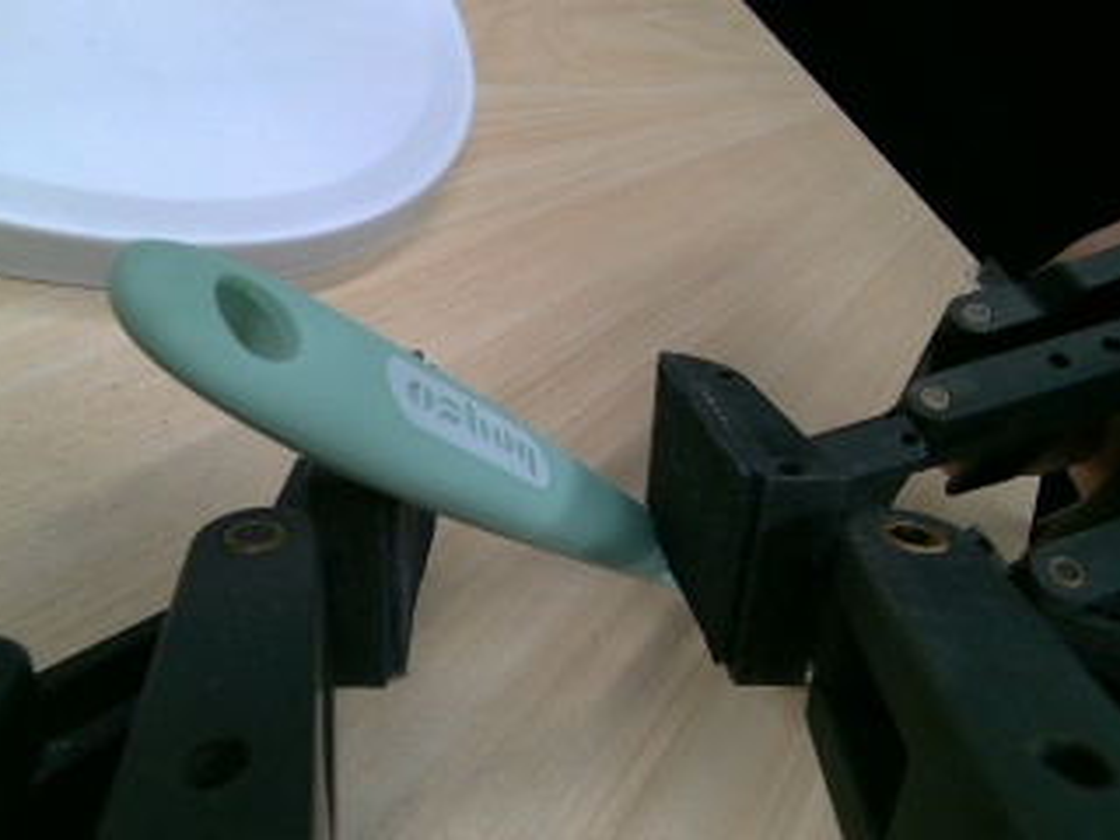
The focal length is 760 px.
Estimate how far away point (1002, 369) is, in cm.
13.3
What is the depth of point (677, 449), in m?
0.10
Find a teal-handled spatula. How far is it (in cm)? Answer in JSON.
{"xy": [260, 348], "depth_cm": 6.9}
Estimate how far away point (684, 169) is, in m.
0.28
